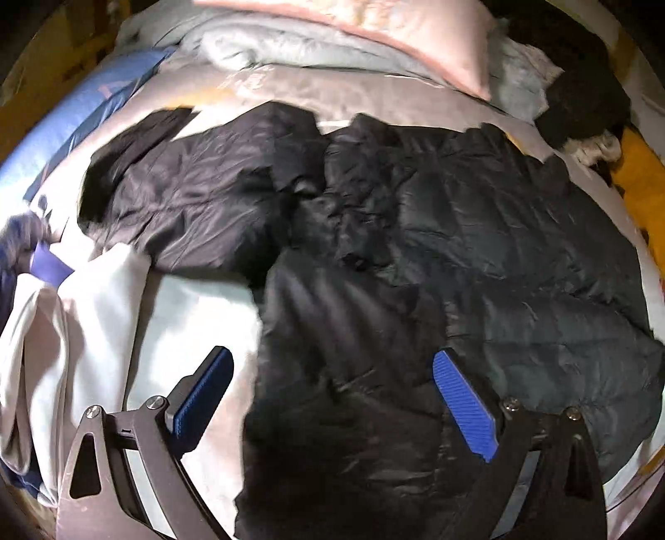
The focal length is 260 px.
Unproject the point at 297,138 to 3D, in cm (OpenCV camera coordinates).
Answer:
(-2.6, -11.4, 19.0)

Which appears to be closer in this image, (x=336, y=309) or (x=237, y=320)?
(x=336, y=309)

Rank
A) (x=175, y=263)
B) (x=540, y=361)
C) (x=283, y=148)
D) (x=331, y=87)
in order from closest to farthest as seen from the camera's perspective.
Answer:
1. (x=540, y=361)
2. (x=175, y=263)
3. (x=283, y=148)
4. (x=331, y=87)

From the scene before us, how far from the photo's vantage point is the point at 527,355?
0.375 feet

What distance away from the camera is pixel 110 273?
0.123 meters

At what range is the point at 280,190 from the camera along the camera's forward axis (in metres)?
0.175

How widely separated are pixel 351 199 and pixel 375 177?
34mm

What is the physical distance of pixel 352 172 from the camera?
8.05 inches

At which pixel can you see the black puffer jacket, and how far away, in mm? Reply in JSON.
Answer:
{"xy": [478, 232], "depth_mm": 187}

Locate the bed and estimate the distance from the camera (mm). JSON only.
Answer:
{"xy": [374, 89], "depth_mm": 352}

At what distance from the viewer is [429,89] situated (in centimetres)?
36.8

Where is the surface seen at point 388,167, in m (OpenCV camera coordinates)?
(0.052, -0.097, 0.210)

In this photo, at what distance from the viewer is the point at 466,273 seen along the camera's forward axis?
0.171m

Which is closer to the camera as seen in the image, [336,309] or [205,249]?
[336,309]

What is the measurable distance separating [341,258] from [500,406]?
128mm

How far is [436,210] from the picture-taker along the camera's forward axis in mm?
194

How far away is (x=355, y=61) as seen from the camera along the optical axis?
1.239 feet

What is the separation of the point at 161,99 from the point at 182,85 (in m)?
0.061
